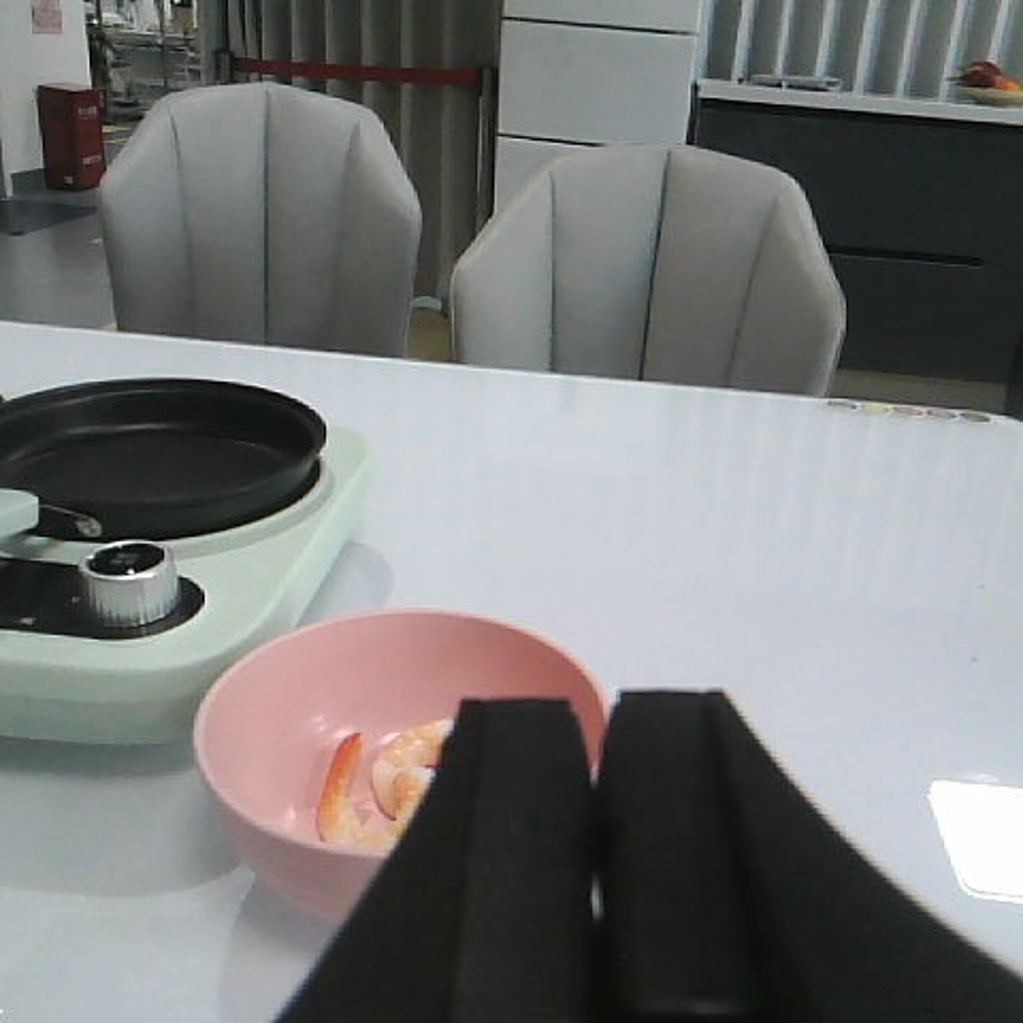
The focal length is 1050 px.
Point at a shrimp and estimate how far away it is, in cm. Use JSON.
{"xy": [401, 768], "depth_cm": 37.3}
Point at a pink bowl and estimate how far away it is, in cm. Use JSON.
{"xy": [378, 672], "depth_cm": 39.1}
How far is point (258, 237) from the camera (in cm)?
174.9
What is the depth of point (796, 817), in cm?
8.7
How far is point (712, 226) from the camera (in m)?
1.312
